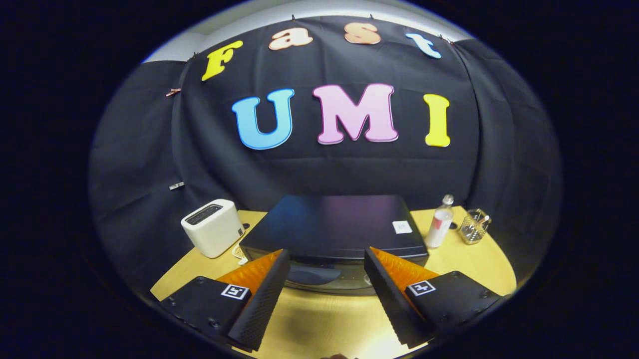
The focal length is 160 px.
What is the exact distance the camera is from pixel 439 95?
0.57m

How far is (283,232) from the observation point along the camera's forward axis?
29.1cm

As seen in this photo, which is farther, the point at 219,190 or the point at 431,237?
the point at 219,190

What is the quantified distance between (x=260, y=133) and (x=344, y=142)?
0.41m

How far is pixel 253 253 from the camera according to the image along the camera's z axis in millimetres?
250

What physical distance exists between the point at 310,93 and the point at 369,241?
72.9 centimetres

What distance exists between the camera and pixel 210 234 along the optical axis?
16.33 inches

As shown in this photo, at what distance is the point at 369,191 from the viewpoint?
0.80 meters

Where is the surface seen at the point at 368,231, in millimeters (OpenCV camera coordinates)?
(79, 92, 273)

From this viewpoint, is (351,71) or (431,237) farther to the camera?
(351,71)

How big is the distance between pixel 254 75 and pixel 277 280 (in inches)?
37.76

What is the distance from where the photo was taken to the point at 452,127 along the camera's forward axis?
0.63 metres

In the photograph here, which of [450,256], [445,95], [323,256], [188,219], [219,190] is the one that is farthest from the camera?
[219,190]

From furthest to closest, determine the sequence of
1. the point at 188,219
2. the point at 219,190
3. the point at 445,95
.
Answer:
the point at 219,190 > the point at 445,95 > the point at 188,219

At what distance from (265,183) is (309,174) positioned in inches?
9.70

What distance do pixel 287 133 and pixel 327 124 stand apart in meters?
0.19

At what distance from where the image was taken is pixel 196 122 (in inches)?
26.33

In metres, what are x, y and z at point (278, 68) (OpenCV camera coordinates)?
(-0.230, -0.686, 0.591)

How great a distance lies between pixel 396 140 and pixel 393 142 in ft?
0.06

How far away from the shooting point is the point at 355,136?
0.71 m

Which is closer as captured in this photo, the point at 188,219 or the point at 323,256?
the point at 323,256

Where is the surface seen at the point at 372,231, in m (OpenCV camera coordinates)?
(0.086, 0.091, 0.270)

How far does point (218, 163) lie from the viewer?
0.76m
